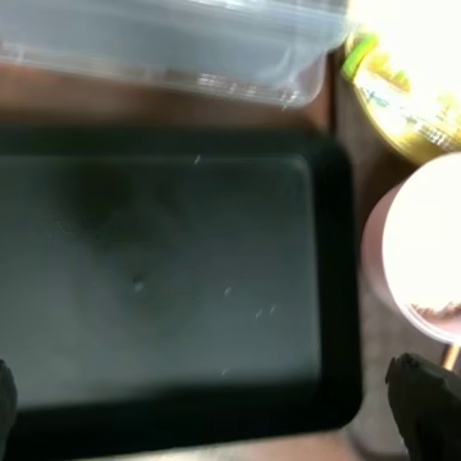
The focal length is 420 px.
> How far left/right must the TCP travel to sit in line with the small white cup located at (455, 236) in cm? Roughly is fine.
Best guess: 18 cm right.
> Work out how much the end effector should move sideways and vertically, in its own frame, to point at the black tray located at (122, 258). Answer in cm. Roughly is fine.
Move the gripper 5 cm left and 6 cm down.
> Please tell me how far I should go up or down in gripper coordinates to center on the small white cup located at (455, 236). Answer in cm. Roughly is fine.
You'd move 6 cm down.
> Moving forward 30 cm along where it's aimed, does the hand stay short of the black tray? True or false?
false
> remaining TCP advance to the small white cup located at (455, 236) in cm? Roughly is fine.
19 cm more.
